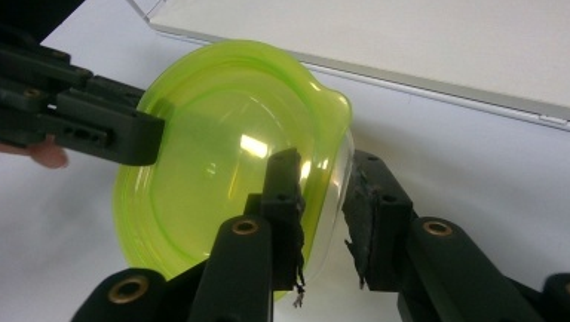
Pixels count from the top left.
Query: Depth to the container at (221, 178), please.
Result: 11.9 cm.
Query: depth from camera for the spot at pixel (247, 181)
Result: 11.5 cm.
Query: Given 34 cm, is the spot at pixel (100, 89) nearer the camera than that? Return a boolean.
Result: True
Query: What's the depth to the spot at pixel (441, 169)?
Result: 15.9 cm.
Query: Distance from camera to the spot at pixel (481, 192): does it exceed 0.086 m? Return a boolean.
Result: True
